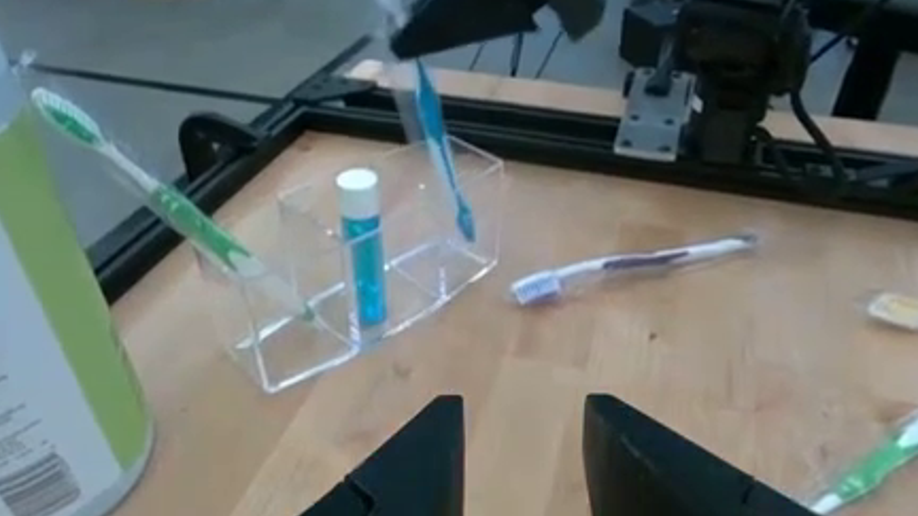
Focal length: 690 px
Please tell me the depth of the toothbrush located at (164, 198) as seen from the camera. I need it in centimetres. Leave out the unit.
33.3

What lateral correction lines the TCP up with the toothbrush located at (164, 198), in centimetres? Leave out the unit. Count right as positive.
-15.3

